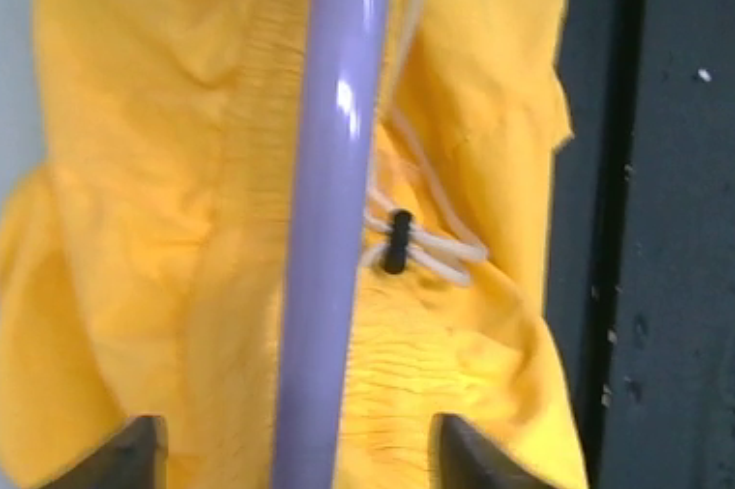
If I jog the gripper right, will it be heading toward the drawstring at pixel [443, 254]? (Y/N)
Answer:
Y
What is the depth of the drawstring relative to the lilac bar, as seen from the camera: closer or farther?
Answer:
farther
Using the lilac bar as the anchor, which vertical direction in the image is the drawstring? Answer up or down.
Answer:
down
